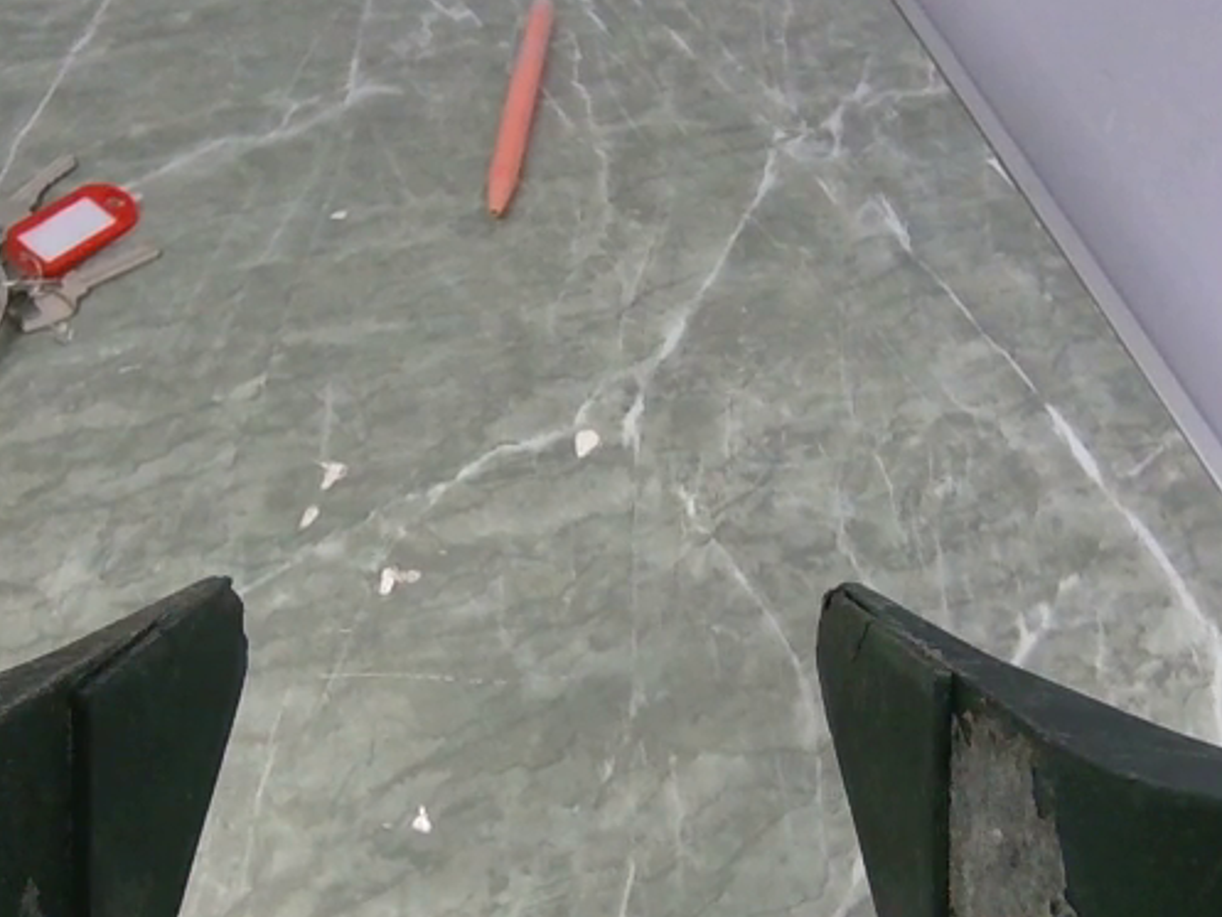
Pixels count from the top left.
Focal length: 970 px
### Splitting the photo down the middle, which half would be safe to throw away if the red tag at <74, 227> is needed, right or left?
Right

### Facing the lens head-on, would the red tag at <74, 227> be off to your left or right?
Right

